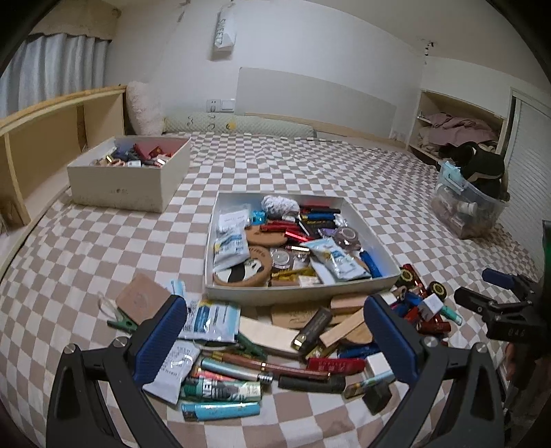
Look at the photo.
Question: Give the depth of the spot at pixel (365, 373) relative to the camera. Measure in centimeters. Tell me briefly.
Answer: In camera coordinates, the spot at pixel (365, 373) has a depth of 21 centimeters.

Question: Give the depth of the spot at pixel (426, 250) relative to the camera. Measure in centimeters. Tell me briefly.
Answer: In camera coordinates, the spot at pixel (426, 250) has a depth of 46 centimeters.

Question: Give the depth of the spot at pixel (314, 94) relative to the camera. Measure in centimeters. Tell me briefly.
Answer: In camera coordinates, the spot at pixel (314, 94) has a depth of 111 centimeters.

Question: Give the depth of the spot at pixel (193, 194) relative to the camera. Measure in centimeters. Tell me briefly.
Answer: In camera coordinates, the spot at pixel (193, 194) has a depth of 54 centimeters.

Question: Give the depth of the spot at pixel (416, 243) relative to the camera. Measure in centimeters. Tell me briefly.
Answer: In camera coordinates, the spot at pixel (416, 243) has a depth of 48 centimeters.

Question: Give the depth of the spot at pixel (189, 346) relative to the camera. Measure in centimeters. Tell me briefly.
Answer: In camera coordinates, the spot at pixel (189, 346) has a depth of 21 centimeters.

